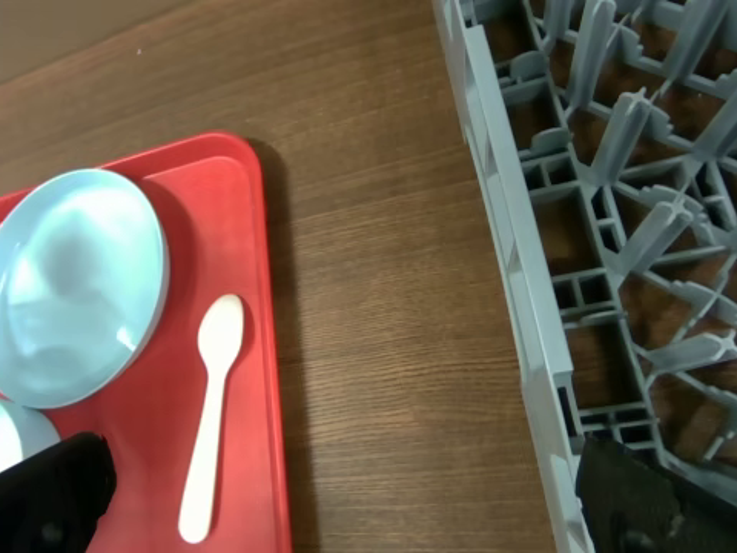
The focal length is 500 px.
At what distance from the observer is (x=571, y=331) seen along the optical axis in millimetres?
279

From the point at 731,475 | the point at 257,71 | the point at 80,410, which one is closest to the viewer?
the point at 731,475

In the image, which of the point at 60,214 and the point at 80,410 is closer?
the point at 80,410

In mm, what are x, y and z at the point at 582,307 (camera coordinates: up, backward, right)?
(-17, -274, 115)

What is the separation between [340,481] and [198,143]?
0.257 m

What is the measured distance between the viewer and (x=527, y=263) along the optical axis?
0.198m

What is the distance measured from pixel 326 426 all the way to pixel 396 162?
17.7cm

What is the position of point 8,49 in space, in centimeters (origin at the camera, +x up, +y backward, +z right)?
(20.9, -43.6, -33.2)

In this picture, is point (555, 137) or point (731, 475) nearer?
point (731, 475)

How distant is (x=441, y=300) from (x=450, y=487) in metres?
0.106

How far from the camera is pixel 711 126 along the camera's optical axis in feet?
0.826

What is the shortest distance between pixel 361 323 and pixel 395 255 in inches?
1.89

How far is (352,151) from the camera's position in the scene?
34.7 cm

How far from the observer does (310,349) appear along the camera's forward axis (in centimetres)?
31.9

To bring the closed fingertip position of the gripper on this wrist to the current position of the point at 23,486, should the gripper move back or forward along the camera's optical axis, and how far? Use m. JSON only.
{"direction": "back", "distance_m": 0.027}

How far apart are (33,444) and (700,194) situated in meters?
0.444

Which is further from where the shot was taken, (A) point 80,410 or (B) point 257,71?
(B) point 257,71

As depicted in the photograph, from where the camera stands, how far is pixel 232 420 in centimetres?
31.8

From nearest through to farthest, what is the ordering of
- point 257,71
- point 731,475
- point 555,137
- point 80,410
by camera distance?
point 731,475
point 555,137
point 80,410
point 257,71

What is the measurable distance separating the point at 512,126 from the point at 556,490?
209mm

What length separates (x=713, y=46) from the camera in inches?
11.48

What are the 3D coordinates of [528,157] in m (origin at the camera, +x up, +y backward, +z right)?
(0.072, -0.304, 0.096)

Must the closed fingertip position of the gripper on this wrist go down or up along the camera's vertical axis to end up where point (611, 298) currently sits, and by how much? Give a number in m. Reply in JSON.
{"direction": "up", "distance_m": 0.023}

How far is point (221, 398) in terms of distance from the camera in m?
0.320

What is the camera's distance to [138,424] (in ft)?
1.101

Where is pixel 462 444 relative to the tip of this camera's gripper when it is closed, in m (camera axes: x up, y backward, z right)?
(-0.060, -0.188, 0.058)

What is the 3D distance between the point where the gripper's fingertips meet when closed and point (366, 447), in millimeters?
212
